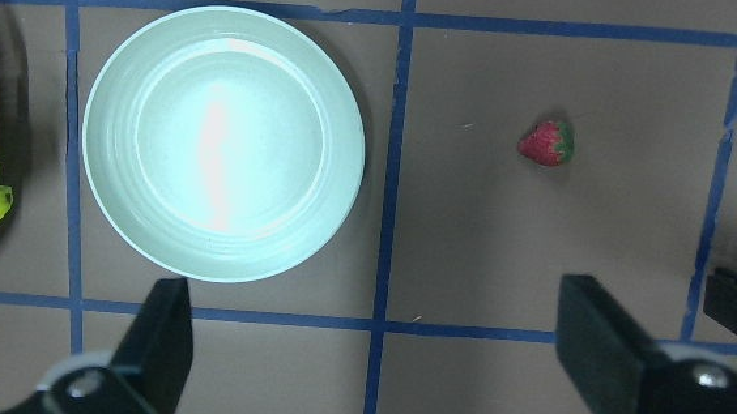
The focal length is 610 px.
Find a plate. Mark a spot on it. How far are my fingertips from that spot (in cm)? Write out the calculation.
Where the fingertips would meet: at (373, 289), depth ≈ 15.9 cm
Plate: at (224, 140), depth ≈ 44.6 cm
Ahead = object depth - fingertip depth = 44.6 - 15.9 = 28.7 cm
Right of the fingertips ≈ -8.8 cm
Down from the fingertips ≈ -4.0 cm
Distance = √(ahead² + right² + down²) = √(28.7² + (-8.8)² + (-4.0)²) = 30.3 cm
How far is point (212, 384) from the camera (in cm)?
49.5
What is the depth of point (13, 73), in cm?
44.7
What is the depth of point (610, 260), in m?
0.464
